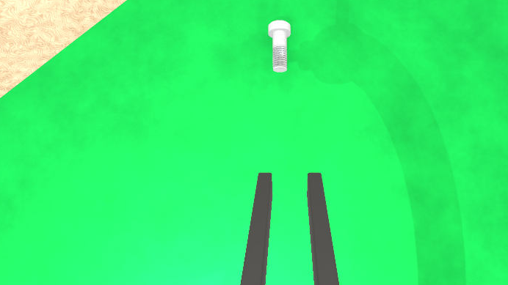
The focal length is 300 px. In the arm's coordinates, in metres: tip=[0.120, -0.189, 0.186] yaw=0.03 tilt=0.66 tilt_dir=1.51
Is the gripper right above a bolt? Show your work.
Bolt: pixel (279, 43)
Going straight down, the gripper lands at: (278, 186)
Error right in the picture ≈ 0.000 m
Error up in the picture ≈ 0.188 m
Picture right, in the arm's axes = (cos(yaw), sin(yaw)) = (cos(0.03), sin(0.03)) = (1.000, 0.030)
Picture up, in the arm's axes = (-sin(yaw), cos(yaw)) = (-0.030, 1.000)
Move = error right × picture right + error up × picture up = 0.000 × (1.000, 0.030) + 0.188 × (-0.030, 1.000) = (-0.006, 0.188) m
New position = tip + move = (0.120, -0.189) + (-0.006, 0.188) = (0.114, -0.001) m
Distance to move = √((-0.006)² + 0.188²) = 0.188 m
Lined up (within 0.02 m)? 0.188 ≥ 0.02, so no
